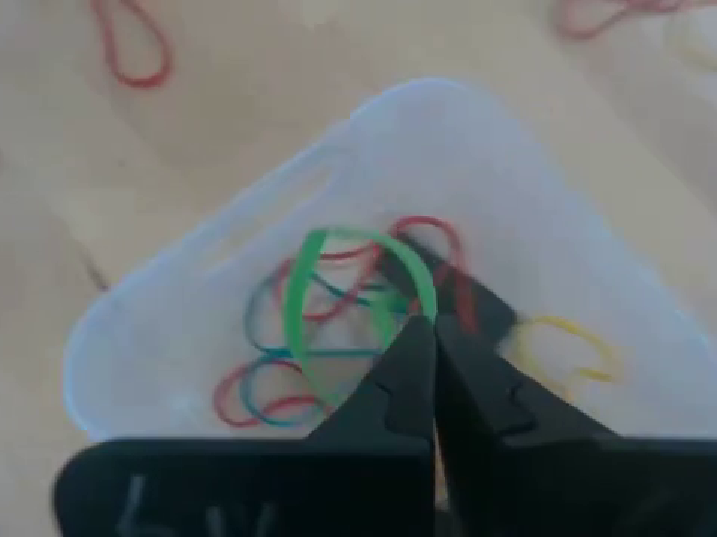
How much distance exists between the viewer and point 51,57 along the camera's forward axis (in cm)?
21.0

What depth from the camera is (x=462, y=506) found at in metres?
0.07

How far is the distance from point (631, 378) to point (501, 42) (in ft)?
0.56

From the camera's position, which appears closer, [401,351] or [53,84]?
[401,351]

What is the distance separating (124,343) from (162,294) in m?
0.02

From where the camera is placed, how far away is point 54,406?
7.22 inches

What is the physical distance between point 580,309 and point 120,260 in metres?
0.20

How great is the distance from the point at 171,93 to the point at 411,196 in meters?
0.12

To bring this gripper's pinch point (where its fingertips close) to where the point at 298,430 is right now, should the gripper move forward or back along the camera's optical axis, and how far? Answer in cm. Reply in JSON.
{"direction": "forward", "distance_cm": 8.2}

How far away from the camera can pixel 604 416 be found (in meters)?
0.21

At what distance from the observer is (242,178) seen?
20.9cm

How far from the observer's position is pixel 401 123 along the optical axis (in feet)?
0.73

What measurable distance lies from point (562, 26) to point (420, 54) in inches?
3.15

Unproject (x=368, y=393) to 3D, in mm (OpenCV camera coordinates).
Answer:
(1, 18, 70)

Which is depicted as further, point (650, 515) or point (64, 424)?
point (64, 424)

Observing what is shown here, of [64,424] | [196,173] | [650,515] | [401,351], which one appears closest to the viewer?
[650,515]

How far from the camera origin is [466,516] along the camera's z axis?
2.77 inches

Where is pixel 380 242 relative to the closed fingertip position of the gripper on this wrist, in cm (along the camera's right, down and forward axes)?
(-0.4, -2.9, 10.0)

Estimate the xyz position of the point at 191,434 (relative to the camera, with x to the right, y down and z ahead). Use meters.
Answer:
(-0.066, 0.066, 0.193)

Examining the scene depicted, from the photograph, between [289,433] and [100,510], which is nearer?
[100,510]

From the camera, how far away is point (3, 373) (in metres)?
0.18

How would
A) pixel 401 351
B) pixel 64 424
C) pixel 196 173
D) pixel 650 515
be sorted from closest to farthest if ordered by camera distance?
1. pixel 650 515
2. pixel 401 351
3. pixel 64 424
4. pixel 196 173

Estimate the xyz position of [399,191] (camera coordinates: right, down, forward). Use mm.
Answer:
(19, -34, 217)

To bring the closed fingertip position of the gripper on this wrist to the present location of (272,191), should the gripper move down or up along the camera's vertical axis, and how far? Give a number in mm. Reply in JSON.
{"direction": "up", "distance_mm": 51}

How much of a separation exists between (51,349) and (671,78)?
0.32 metres

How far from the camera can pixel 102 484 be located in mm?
34

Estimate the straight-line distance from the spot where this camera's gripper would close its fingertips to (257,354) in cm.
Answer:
10.3
